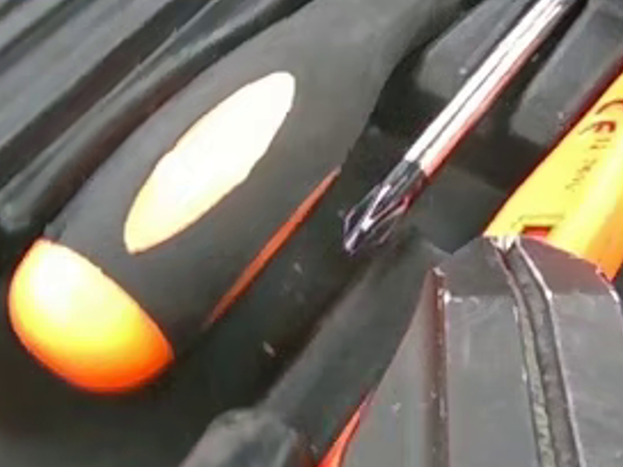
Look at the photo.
Operator: Tell me the distance from the viewpoint to the spot at pixel (360, 154).
Robot: Approx. 13.9 cm
Operator: Say the depth of the spot at pixel (202, 117).
Robot: Approx. 11.6 cm
Operator: The spot at pixel (360, 154) and the spot at pixel (204, 129): distance?
Robot: Approx. 3.2 cm
